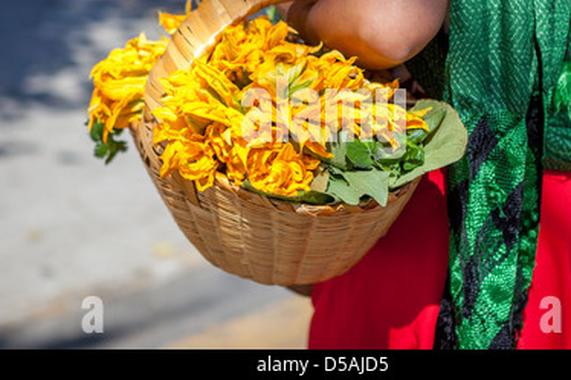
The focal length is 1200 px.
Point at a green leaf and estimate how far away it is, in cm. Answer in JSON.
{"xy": [437, 142], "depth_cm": 120.5}
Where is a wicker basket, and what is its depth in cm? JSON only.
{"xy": [243, 211], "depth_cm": 119.2}
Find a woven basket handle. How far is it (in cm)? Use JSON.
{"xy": [223, 17], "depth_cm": 122.4}
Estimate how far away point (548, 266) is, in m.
1.335
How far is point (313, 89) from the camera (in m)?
1.169
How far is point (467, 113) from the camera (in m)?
1.249
